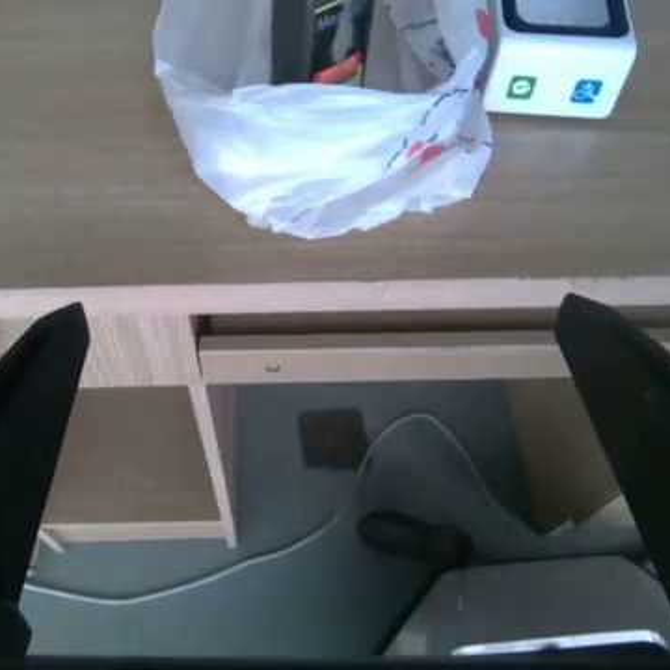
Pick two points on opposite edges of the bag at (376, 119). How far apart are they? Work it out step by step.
Physical size ≈ 18.2 cm
Opposite edges: (175, 119), (486, 119)
Size in the image = 486 − 175 = 311 px
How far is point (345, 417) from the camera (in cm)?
100.5
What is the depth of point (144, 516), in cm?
82.6
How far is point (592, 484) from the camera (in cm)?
76.1
